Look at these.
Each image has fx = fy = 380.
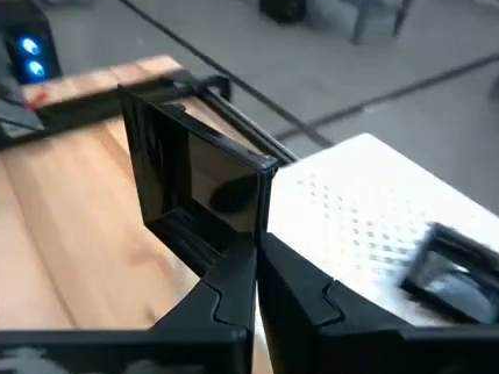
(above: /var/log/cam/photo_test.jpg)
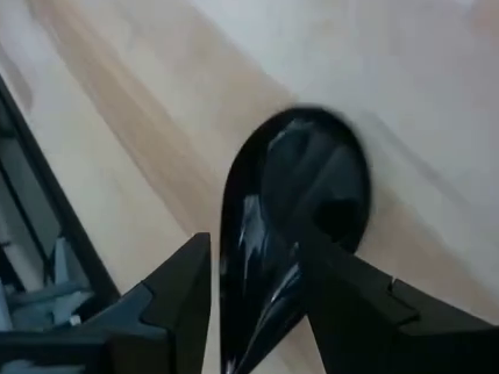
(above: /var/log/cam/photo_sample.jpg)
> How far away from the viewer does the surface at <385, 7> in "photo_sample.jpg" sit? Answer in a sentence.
In camera coordinates, the surface at <385, 7> in "photo_sample.jpg" has a depth of 0.11 m.
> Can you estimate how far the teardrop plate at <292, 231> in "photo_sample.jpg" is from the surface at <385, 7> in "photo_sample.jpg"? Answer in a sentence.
As the crow flies, the surface at <385, 7> in "photo_sample.jpg" to the teardrop plate at <292, 231> in "photo_sample.jpg" is 0.07 m.
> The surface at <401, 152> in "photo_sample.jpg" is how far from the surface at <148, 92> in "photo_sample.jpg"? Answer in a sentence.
The distance separating the surface at <148, 92> in "photo_sample.jpg" and the surface at <401, 152> in "photo_sample.jpg" is roughly 0.11 m.
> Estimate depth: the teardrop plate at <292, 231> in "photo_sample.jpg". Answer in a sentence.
The teardrop plate at <292, 231> in "photo_sample.jpg" sits 0.12 m from the camera.
